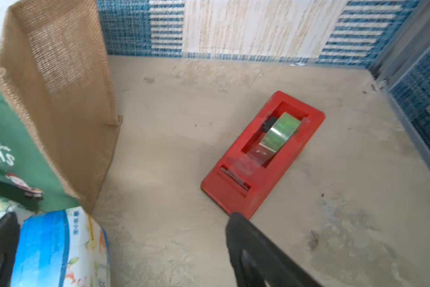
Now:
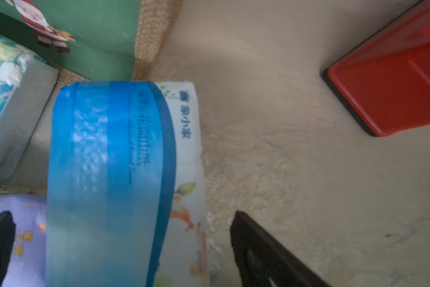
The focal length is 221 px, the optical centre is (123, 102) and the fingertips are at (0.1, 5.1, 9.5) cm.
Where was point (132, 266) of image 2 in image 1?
out of view
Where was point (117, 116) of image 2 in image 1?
[46, 229]
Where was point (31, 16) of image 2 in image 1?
[19, 183]
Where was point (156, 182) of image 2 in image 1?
[60, 260]
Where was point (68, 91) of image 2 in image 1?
[26, 221]
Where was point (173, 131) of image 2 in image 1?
[69, 232]
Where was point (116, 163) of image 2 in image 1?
[43, 254]
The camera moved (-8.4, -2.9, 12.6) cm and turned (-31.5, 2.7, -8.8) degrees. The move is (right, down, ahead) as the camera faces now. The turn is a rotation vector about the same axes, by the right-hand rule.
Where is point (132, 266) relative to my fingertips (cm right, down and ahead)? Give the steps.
Match in image 1: out of view, so can't triangulate
Estimated depth ≈ 8.1 cm
Right of the camera ≈ 0.4 cm
Down from the camera ≈ 5.6 cm
From the fingertips = (right, down, depth) − fingertips = (0.4, 5.6, 8.1) − (0.1, 5.1, 9.5) = (0.3, 0.5, -1.4) cm
Between the fingers? yes
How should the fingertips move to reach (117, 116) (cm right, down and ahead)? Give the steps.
Match in image 1: (46, 229)
Lens distortion: small
Corrected for the turn = (46, 229) rotated by (31.5, -2.7, 8.8) degrees = (36, 85)
Parallax in x = 36 − 117 = -81 px
Pixels from centre = 36 − 123 = -87 px
Depth = (focal length × move right − pixels from centre × move ahead) ÷ parallax = (221 × (-8.4) − (-87) × 12.6) ÷ (-81) = (-1856.4 − (-1096.2)) ÷ (-81) = -760.2 ÷ (-81) = 9.4 cm
Right of the camera = (x − centre x) × depth ÷ focal length = (117 − 123) × 9.4 ÷ 221 = -0.3 cm
Down from the camera = (y − centre y) × depth ÷ focal length = (116 − 102) × 9.4 ÷ 221 = 0.6 cm
From the fingertips = (right, down, depth) − fingertips = (-0.3, 0.6, 9.4) − (0.1, 5.1, 9.5) = (-0.4, -4.5, -0.1) cm
Between the fingers? no
